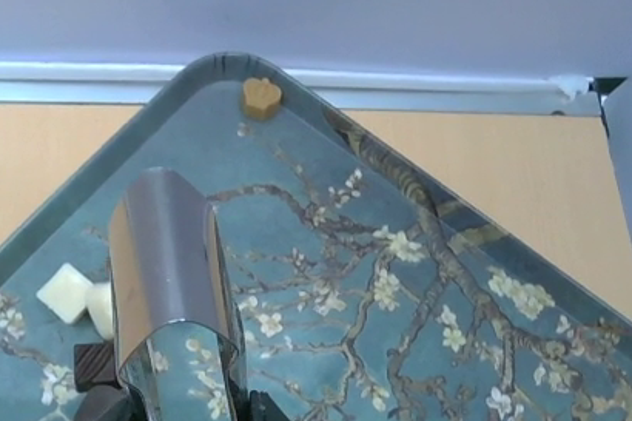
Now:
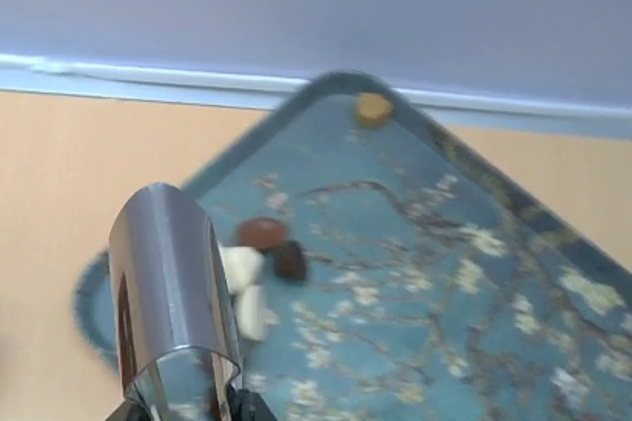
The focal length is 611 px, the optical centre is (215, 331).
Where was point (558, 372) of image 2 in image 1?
[492, 392]
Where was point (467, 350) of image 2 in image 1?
[390, 378]
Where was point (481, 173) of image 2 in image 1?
[391, 166]
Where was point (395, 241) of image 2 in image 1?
[299, 254]
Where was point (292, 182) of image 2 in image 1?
hidden
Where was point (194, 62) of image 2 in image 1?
[48, 51]
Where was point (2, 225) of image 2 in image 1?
out of view
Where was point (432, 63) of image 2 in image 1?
[326, 39]
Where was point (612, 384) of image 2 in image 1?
[550, 400]
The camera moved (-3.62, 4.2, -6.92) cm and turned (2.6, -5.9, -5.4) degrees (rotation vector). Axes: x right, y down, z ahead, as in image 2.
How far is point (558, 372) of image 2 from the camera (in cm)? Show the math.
In image 1: (492, 392)
Lens distortion: small
With the camera's turn undone = (492, 392) rotated by (-2.6, 5.9, 5.4) degrees = (565, 455)
Shift in y = 455 - 372 = 83 px
Pixels from centre = 455 - 331 = 124 px
Depth = (focal length · move down - pixels from centre · move ahead) / shift = (611 · 4.2 - 124 · (-6.92)) / 83 = (2566.2 - (-858.08)) / 83 = 3424.28 / 83 = 41.3 cm
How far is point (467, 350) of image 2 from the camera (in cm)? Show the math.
In image 1: (390, 378)
Lens distortion: small
With the camera's turn undone = (390, 378) rotated by (-2.6, 5.9, 5.4) degrees = (455, 428)
Shift in y = 428 - 350 = 78 px
Pixels from centre = 428 - 331 = 97 px
Depth = (focal length · move down - pixels from centre · move ahead) / shift = (611 · 4.2 - 97 · (-6.92)) / 78 = (2566.2 - (-671.24)) / 78 = 3237.44 / 78 = 41.5 cm
